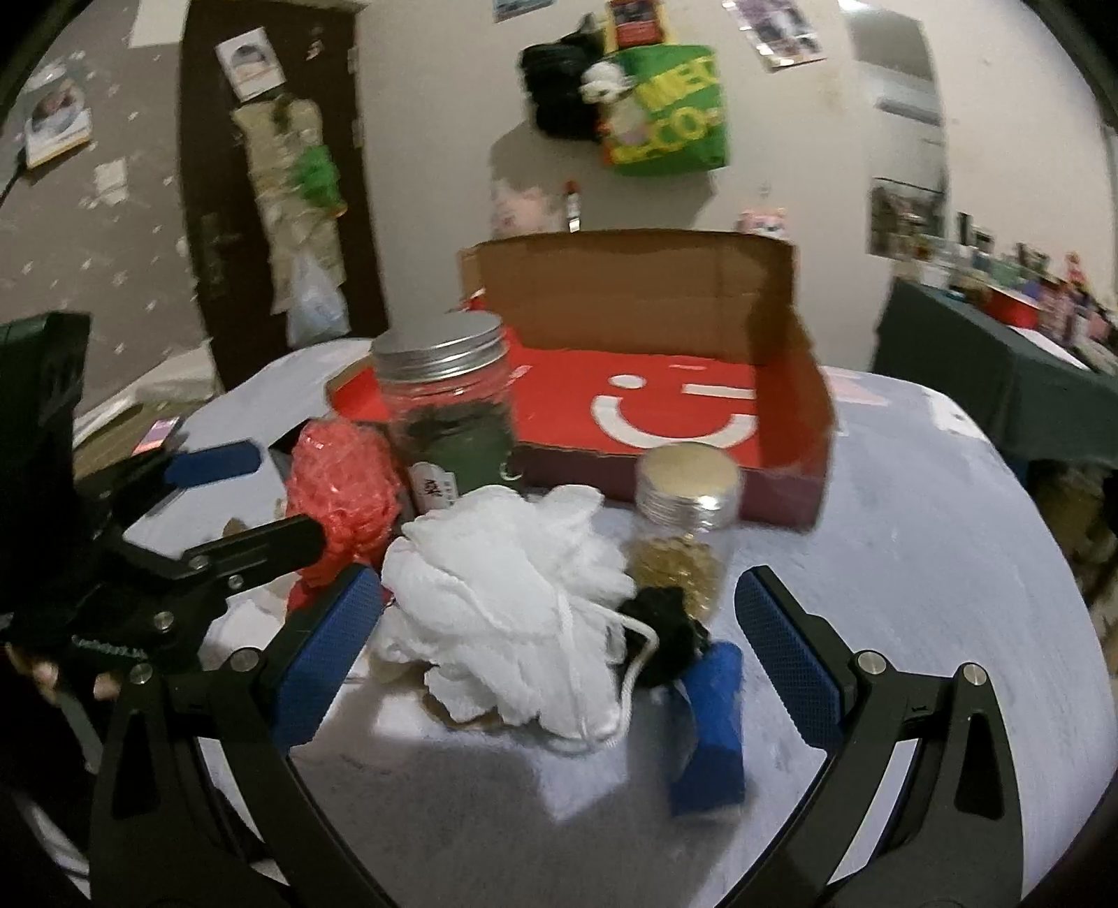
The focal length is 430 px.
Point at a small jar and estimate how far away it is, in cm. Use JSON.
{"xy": [689, 483], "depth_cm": 14.6}
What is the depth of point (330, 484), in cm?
15.8
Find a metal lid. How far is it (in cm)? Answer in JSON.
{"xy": [448, 345], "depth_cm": 14.9}
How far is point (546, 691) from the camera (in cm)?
10.6
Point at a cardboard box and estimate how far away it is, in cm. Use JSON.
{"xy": [646, 339], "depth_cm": 45.4}
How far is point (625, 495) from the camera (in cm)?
24.7
